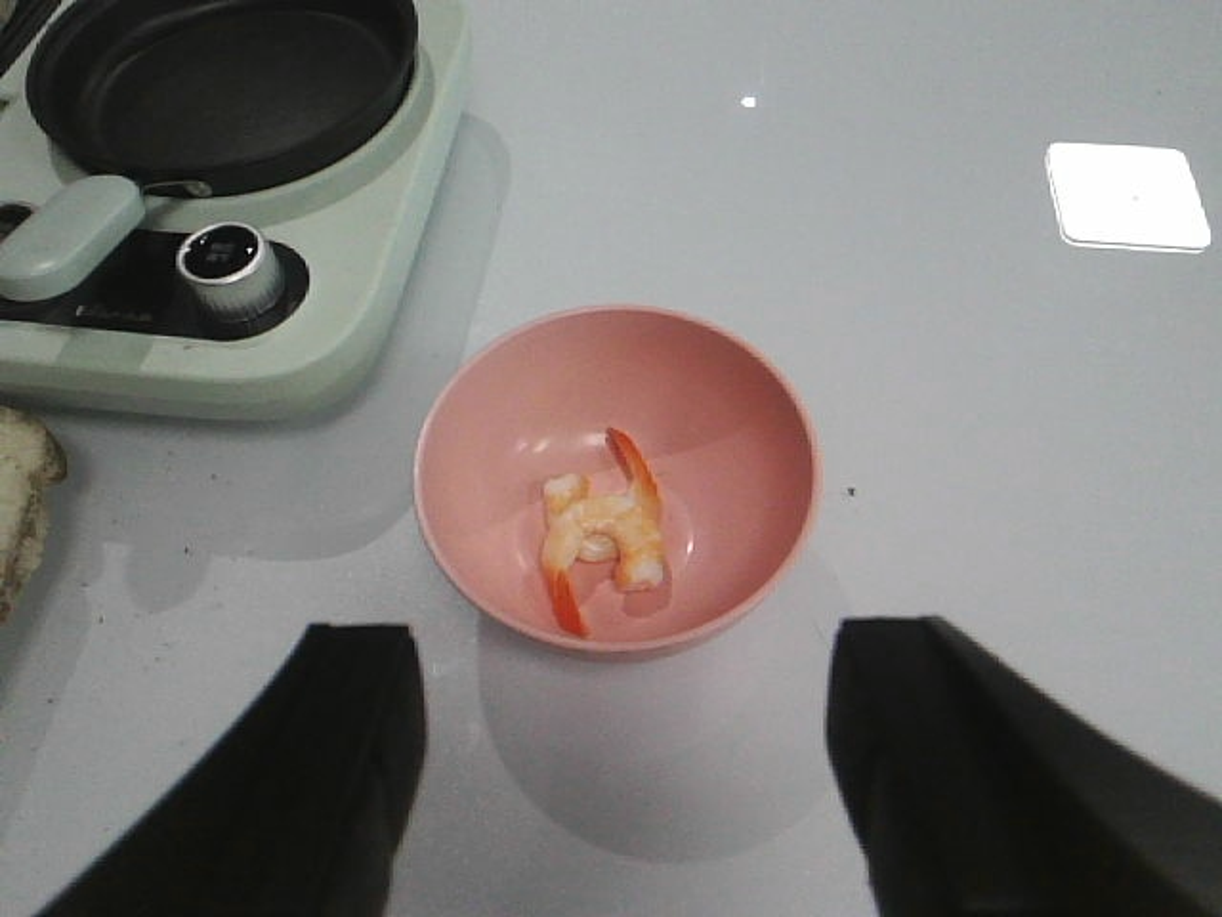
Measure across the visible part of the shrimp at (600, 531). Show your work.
True size ≈ 4.1 cm
Edge pixels: (547, 535), (659, 528)
Apparent size = √((659 − 547)² + (535 − 528)²) = 112 px
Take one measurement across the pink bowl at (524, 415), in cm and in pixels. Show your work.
True size ≈ 13.3 cm
Edge pixels: (415, 479), (820, 479)
Apparent size = 820 − 415 = 405 px
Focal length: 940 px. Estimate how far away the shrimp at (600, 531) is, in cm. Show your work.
Distance = focal length × true size ÷ apparent size = 940 × 4.1 ÷ 112 = 34.4 cm
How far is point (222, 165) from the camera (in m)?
0.37
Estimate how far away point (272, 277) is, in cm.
34.5
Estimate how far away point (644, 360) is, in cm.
36.0
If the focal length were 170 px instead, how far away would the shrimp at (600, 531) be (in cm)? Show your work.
Distance = focal length × true size ÷ apparent size = 170 × 4.1 ÷ 112 = 6.2 cm
